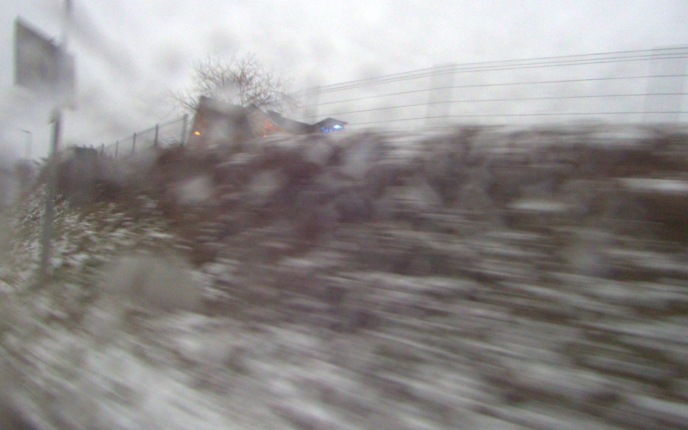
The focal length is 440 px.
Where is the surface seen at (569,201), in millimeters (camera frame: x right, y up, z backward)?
(1894, 103, -3891)

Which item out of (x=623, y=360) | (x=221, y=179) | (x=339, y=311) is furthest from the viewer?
(x=221, y=179)

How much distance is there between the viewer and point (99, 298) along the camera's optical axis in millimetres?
5042

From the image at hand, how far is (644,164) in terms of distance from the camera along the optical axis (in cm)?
406

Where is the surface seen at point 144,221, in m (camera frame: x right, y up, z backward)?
(-3.29, -0.09, -7.08)

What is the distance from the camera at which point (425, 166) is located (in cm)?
479

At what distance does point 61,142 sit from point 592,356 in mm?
7111

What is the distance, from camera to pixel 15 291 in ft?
18.8

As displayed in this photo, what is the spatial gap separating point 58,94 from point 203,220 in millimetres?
3034

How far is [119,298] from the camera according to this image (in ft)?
16.1

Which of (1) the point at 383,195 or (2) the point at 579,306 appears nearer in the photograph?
(2) the point at 579,306

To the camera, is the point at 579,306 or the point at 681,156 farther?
the point at 681,156

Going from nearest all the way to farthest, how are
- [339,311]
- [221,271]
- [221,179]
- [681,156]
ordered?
[339,311]
[681,156]
[221,271]
[221,179]

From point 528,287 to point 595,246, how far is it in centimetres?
62

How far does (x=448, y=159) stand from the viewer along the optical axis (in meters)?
4.70

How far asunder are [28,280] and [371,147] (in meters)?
5.51

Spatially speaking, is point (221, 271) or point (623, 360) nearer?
point (623, 360)

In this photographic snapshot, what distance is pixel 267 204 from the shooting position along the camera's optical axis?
18.1ft

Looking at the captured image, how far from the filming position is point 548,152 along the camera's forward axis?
431cm

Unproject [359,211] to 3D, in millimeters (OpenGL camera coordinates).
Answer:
(161, 30, -4728)

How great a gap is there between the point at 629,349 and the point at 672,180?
166cm

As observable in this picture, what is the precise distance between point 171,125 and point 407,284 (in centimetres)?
1082

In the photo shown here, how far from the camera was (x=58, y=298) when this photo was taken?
208 inches
